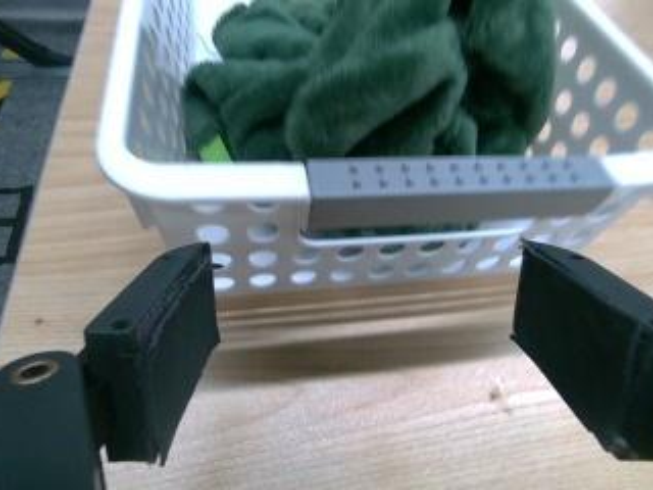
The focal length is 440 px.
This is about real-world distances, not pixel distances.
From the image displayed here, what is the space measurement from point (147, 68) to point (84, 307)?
87 mm

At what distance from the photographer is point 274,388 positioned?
0.149 m

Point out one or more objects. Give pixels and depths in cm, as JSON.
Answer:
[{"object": "white perforated basket", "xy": [225, 219], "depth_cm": 9.5}, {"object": "bundled dark green fleecy cloth", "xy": [378, 72], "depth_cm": 12.4}]

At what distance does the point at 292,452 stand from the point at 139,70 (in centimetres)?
12.3

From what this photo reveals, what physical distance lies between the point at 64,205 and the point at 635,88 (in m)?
0.221

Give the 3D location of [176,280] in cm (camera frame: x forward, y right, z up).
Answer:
(8.0, -2.7, -0.6)

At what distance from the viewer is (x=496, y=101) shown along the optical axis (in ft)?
0.555

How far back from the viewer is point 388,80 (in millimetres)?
124

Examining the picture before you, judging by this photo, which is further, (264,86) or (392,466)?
(264,86)

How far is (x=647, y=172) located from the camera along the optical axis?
119 millimetres

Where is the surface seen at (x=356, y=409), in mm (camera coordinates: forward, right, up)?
(148, 10, -55)

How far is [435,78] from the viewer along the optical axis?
130mm

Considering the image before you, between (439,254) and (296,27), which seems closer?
(439,254)

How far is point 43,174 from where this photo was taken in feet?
0.621

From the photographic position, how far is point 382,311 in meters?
0.170

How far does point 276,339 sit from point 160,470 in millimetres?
54

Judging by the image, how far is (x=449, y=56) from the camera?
131 millimetres

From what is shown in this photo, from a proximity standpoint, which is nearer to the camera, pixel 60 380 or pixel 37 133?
pixel 60 380
